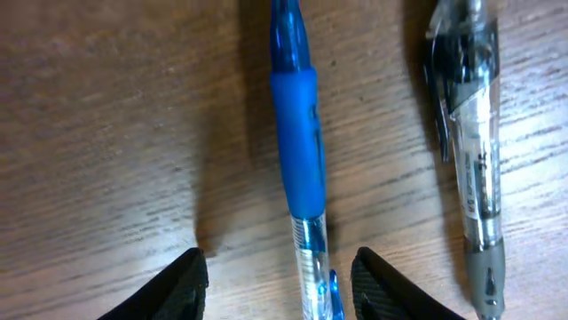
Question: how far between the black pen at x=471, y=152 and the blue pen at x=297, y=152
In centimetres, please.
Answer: Close to 4.8 cm.

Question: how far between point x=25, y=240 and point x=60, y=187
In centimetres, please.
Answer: Close to 2.8 cm.

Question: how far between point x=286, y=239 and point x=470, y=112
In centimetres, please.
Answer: Close to 6.7 cm.

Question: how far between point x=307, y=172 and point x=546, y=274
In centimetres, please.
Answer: Close to 11.6 cm.

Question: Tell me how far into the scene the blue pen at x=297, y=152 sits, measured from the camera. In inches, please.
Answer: That's 2.9 in.

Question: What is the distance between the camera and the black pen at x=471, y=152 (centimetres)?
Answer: About 7.8 cm from the camera.

